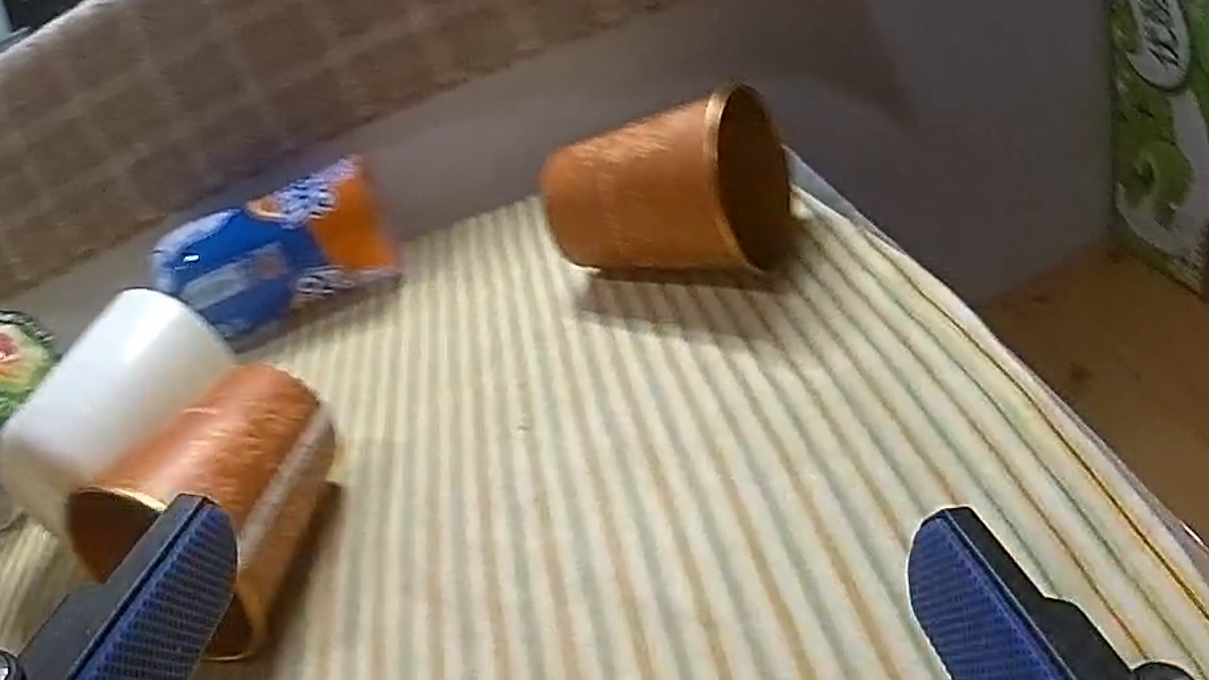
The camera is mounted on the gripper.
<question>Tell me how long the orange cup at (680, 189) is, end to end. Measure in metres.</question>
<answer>0.100 metres.</answer>
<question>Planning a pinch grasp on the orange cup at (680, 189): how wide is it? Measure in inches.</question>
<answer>2.3 inches.</answer>
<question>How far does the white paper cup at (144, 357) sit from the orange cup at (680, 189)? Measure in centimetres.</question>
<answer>21.6 centimetres.</answer>
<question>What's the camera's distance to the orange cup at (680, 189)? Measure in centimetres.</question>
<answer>28.6 centimetres.</answer>
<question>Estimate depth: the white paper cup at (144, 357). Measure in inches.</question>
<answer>11.5 inches.</answer>
